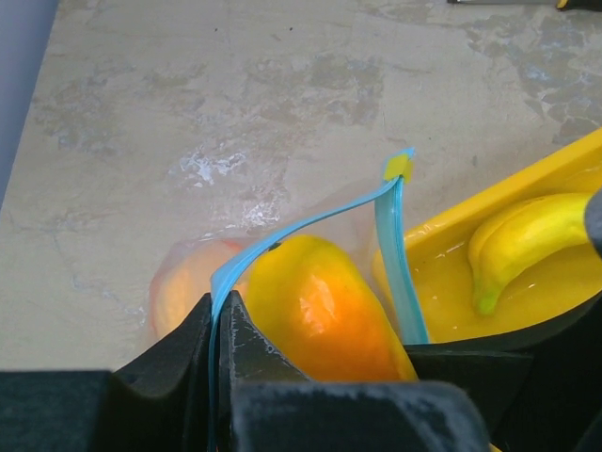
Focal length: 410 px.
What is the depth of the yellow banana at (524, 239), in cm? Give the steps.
Real span ≈ 4.2 cm
Edges: (503, 211), (539, 260)
Span in the image = √((539 - 503)² + (260 - 211)²) = 61 px
Depth = focal length × real span / span in the image = 410 × 4.2 / 61 = 28.2 cm
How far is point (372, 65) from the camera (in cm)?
40.9
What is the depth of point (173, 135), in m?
0.424
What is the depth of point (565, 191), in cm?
33.0
